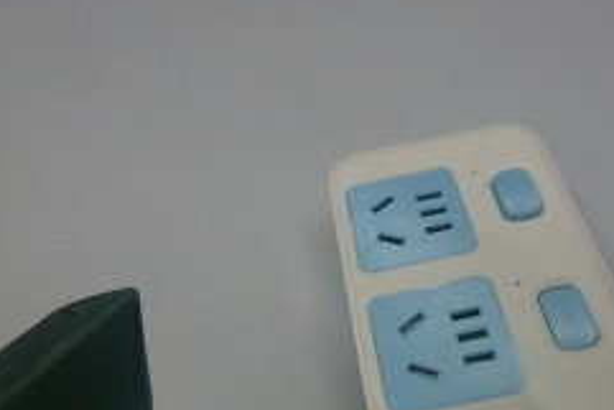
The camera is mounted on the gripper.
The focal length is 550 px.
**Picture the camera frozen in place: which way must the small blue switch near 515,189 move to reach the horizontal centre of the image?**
Left

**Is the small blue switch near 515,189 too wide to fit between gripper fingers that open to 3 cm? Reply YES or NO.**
NO

